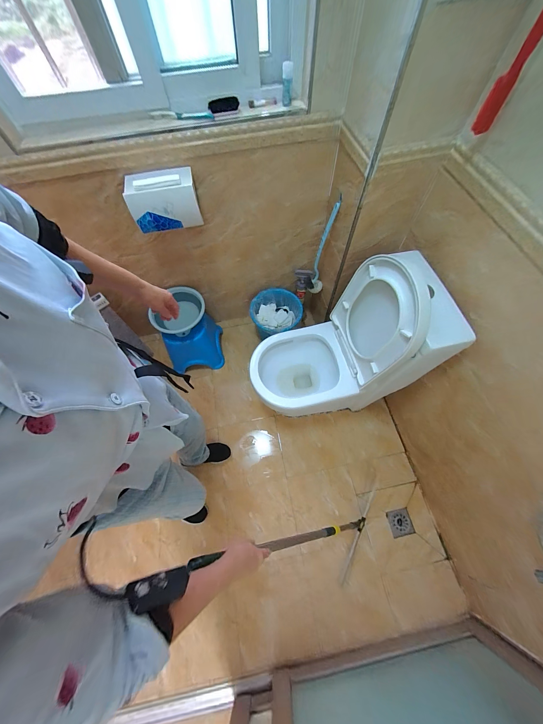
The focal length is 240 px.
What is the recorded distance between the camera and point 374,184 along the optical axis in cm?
71.5

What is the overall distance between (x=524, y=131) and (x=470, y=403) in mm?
708

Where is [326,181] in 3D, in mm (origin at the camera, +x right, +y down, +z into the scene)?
(208, -685, 926)

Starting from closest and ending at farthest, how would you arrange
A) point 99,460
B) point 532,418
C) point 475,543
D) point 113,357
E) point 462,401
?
point 99,460 < point 113,357 < point 532,418 < point 462,401 < point 475,543

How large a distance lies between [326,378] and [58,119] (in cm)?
125.2

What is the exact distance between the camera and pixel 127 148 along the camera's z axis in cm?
74.8

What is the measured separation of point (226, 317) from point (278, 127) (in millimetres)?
924

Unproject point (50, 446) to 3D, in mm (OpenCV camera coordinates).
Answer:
(-168, 65, 185)

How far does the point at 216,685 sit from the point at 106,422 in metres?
1.31

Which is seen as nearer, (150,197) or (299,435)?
(150,197)

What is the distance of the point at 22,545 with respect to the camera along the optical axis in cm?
17.2

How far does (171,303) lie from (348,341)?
0.67m

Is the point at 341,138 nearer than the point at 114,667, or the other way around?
the point at 114,667

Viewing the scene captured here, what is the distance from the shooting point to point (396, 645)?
0.90 m

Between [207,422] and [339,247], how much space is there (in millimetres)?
1062

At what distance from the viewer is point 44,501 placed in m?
0.18

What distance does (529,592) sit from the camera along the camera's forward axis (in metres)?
0.73

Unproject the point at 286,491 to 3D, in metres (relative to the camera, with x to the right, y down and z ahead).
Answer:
(0.069, 0.610, 1.148)

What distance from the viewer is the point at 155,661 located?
0.27 m

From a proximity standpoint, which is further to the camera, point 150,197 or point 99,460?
point 150,197

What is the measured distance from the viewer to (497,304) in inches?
26.45

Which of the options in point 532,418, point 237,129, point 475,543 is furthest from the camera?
point 475,543

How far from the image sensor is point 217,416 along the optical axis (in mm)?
1312
